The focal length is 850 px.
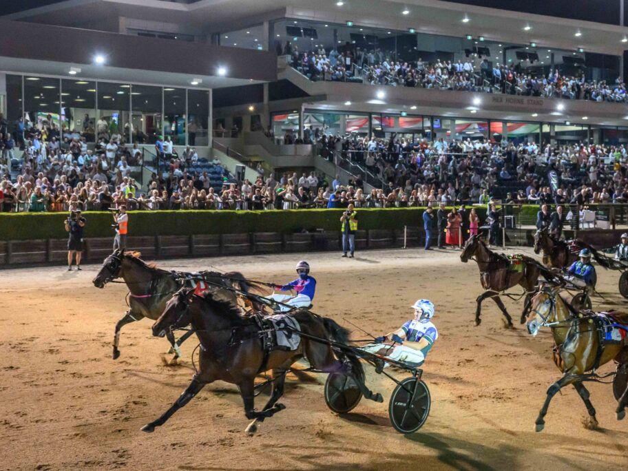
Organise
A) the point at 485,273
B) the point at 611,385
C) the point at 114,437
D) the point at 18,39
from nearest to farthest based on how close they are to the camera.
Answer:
the point at 114,437, the point at 611,385, the point at 485,273, the point at 18,39

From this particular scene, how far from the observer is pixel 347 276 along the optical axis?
68.2ft

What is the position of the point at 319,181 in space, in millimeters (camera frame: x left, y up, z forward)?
(-244, 2238, 35156)

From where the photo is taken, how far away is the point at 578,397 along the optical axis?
379 inches

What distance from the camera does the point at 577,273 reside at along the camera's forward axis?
1504 centimetres

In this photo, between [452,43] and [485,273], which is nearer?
[485,273]

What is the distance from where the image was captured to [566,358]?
27.1ft

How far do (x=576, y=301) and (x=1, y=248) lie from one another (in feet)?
54.4

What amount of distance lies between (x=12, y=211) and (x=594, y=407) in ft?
61.4

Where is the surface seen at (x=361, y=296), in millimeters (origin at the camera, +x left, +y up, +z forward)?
(-969, -1233, 17179)

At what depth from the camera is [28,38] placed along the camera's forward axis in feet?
104

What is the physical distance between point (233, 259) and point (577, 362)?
17132 mm

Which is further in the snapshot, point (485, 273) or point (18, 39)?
point (18, 39)

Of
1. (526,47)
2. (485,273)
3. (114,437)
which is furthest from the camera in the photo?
(526,47)

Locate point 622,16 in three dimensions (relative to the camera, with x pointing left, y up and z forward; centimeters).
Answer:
(-1866, 1324, 5123)

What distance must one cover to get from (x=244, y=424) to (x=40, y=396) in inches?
97.3

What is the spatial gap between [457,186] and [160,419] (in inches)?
1198

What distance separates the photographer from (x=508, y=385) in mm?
9978

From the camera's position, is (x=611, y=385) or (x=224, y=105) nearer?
(x=611, y=385)

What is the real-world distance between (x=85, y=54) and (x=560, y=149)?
25.7 meters

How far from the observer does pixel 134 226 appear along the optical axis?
2461 centimetres

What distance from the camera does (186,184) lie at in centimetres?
3003

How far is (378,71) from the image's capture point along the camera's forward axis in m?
42.2
